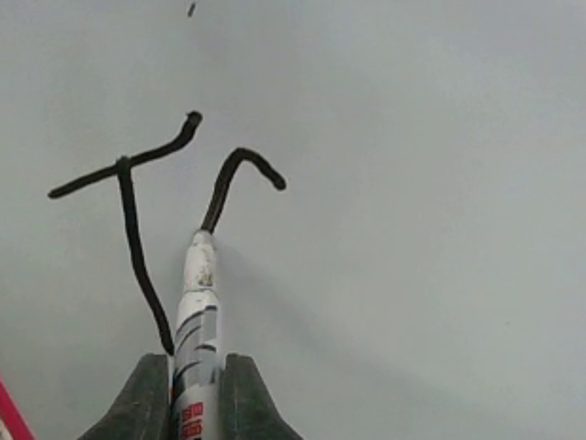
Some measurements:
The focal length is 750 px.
For pixel 289,332 versus pixel 420,4, the deeper object is pixel 289,332.
Pixel 342,173 appears at a camera distance of 18 cm.
As far as I can tell, pixel 347,437 is 21 cm from the camera.
From where the picture was taken, pixel 459,181 is about 18 cm away.
Measured point to point, pixel 323,310 and pixel 488,283 are 4 cm apart.
The depth of pixel 323,310 is 19 cm.
The z-distance from the camera to pixel 488,283 is 20 cm.
